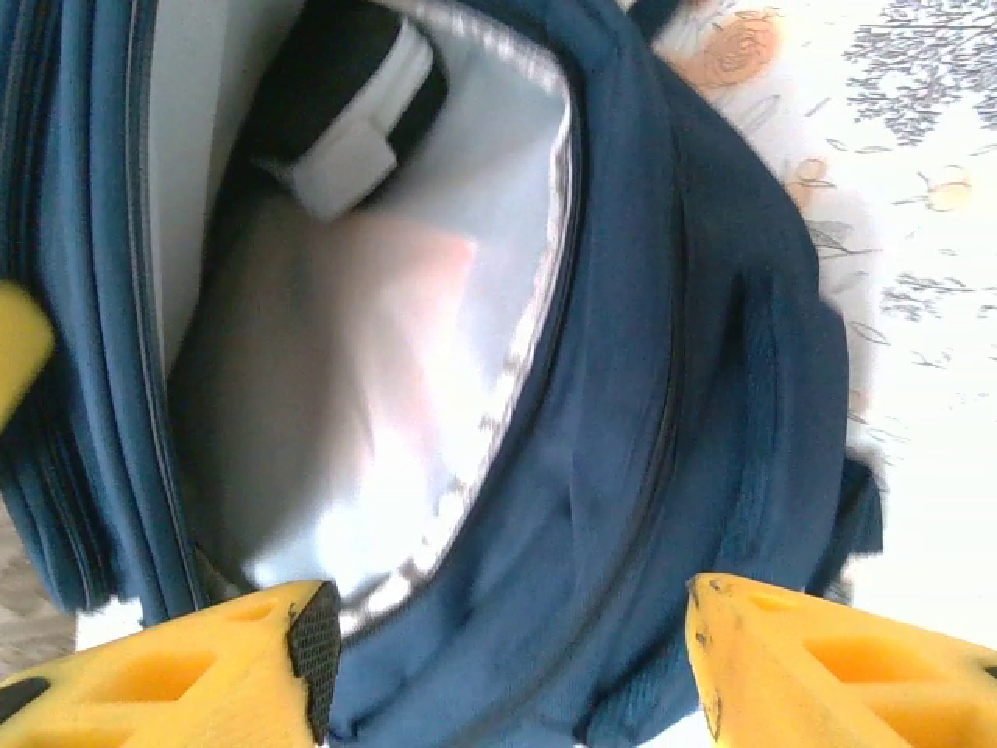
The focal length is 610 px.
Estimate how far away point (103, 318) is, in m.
0.137
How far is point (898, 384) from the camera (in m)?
0.192
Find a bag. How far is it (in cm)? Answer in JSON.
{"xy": [645, 342], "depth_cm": 14.8}
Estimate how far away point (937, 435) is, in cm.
18.4
